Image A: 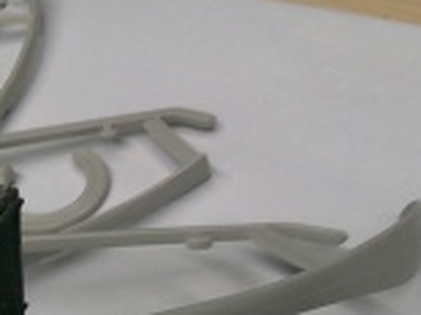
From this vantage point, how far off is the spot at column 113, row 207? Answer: Roughly 11.6 in.
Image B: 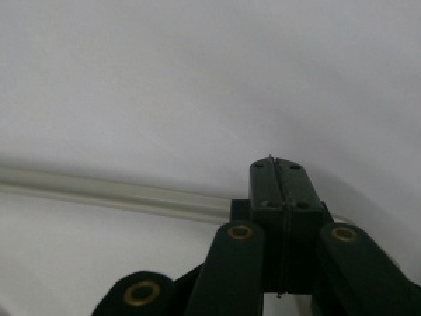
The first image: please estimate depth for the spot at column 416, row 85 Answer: 13.7 in, roughly.
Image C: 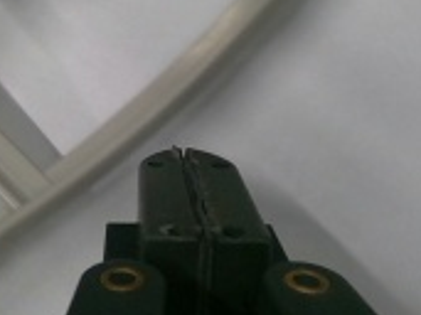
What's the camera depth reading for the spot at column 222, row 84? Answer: I'd say 5.1 in.
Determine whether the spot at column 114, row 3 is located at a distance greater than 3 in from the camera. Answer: Yes.
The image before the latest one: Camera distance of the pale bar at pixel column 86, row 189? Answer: Approximately 5.5 in.
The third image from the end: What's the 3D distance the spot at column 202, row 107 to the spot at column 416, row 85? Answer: approx 4.8 in
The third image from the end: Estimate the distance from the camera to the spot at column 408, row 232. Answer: I'd say 9.7 in.
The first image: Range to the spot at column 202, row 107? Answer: It's roughly 13.8 in from the lens.
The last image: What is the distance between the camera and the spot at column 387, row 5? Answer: Looks like 5.4 in.
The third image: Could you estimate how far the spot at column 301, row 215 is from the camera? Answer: 4.7 in from the camera.
